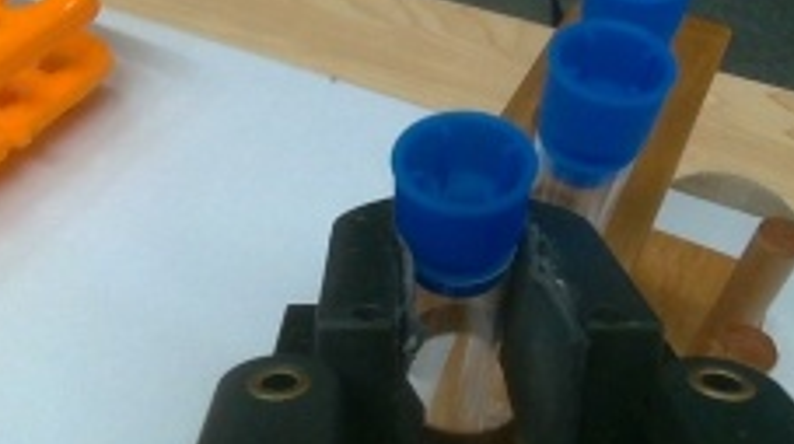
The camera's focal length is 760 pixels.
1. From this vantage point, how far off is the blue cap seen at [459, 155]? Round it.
Roughly 0.07 meters.
